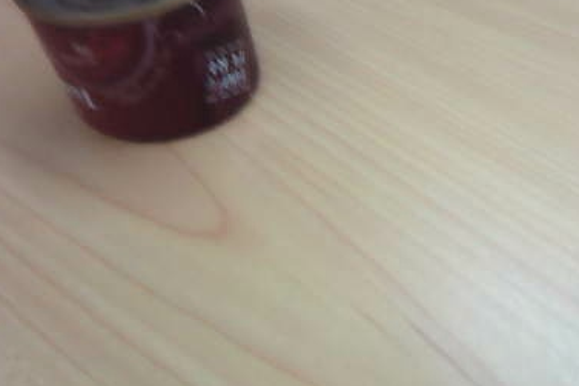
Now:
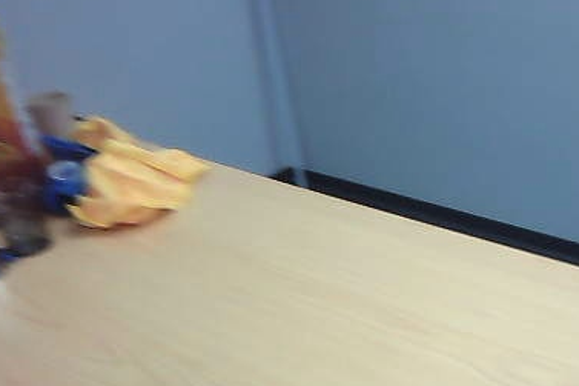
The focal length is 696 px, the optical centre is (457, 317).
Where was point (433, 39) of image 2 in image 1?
out of view
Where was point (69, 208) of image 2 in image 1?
out of view
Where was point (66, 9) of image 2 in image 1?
out of view
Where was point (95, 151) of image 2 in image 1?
out of view
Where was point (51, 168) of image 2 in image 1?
out of view
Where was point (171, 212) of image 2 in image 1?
out of view
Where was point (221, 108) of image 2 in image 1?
out of view
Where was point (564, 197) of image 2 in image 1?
out of view
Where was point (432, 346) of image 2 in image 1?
out of view
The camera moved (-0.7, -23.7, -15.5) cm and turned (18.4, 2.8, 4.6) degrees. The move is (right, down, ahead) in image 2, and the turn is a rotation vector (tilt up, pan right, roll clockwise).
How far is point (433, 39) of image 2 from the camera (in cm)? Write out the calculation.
In image 1: out of view, so can't triangulate
Depth by eye ≈ 220.5 cm
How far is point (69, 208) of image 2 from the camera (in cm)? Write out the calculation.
In image 1: out of view, so can't triangulate
Depth by eye ≈ 90.9 cm
